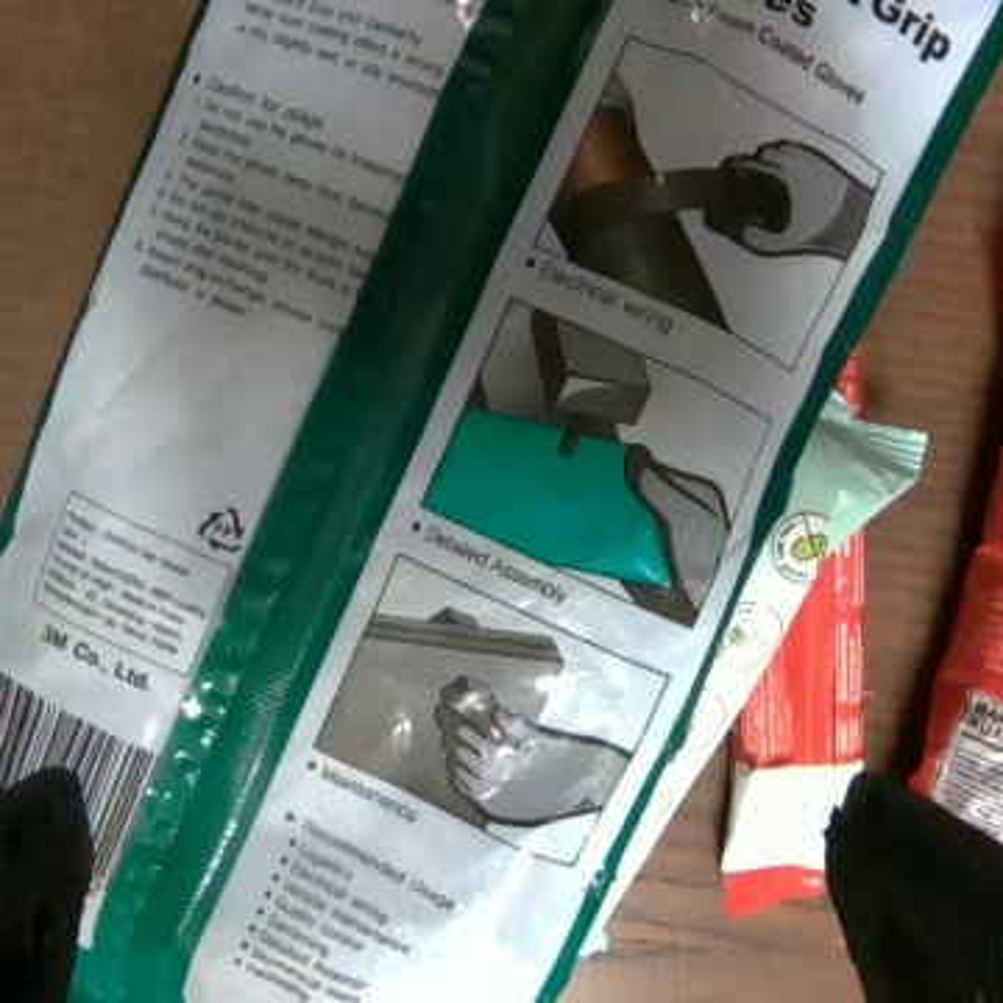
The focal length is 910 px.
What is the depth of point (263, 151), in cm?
15.3
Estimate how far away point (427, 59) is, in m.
0.147
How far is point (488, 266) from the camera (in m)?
0.147
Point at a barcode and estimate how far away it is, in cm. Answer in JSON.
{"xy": [34, 736], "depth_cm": 16.2}
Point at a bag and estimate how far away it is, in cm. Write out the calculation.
Position in the image: (664, 185)
Endpoints: (96, 285), (736, 587)
Size in pixels = √((736 - 96)² + (587 - 285)²) = 708 px
Real size ≈ 12.5 cm
Depth = focal length · real size / size in pixels = 910 · 12.5 / 708 = 16.1 cm
